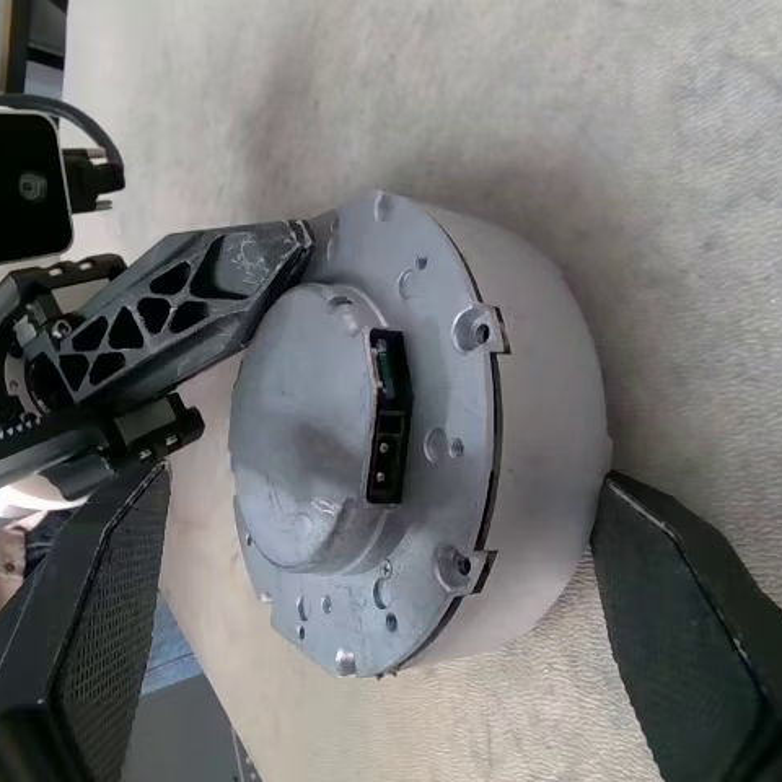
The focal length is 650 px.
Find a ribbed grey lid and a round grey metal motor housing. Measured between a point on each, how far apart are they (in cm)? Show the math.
Ribbed grey lid: at (341, 440), depth: about 10.5 cm
Round grey metal motor housing: at (440, 474), depth: about 9.5 cm
Difference in the image plane: about 1.5 cm
Depth difference = 10.5 - 9.5 = 1.0 cm
Total distance = sqrt(difference in the image plane^2 + depth difference^2) = sqrt(1.5^2 + 1.0^2) = 1.8 cm
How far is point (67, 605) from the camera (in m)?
0.066
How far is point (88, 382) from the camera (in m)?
0.147
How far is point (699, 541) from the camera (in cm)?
7.5
